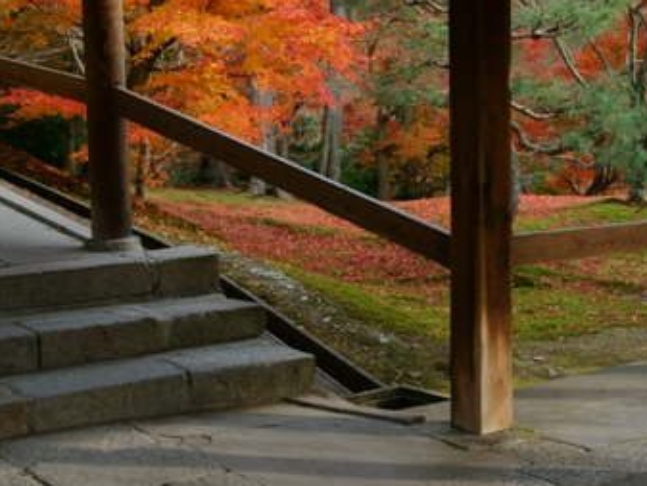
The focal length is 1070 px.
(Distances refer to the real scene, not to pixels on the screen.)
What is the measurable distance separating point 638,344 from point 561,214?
7.52m

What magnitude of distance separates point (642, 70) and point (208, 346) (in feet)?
45.3

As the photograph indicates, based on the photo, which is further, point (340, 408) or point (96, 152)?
point (96, 152)

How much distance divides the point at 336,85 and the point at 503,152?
15358mm

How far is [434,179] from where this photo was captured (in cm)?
2315

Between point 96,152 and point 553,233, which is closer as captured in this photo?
point 553,233

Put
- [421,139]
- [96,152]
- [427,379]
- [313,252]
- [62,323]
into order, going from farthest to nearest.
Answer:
1. [421,139]
2. [313,252]
3. [427,379]
4. [96,152]
5. [62,323]

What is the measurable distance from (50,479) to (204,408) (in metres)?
1.04

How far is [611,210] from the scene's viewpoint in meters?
17.3

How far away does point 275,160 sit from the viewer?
5177mm

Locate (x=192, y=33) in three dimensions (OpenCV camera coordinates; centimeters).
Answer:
(-130, -209, 1054)

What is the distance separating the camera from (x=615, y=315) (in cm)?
1132

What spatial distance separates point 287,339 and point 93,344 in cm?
117

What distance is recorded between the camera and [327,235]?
16.1m

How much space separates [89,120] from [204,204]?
11997mm

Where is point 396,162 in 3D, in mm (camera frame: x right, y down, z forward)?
(1619, -1790, 23434)

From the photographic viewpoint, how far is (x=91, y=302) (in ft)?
18.2

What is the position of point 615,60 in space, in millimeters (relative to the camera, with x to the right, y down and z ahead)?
(5179, -3235, 18543)

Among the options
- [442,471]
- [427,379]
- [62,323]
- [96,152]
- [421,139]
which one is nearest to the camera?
[442,471]

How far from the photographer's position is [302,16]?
10.9m

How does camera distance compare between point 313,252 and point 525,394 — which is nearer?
point 525,394

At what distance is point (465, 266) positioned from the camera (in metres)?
4.74

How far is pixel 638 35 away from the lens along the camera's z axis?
18.1m
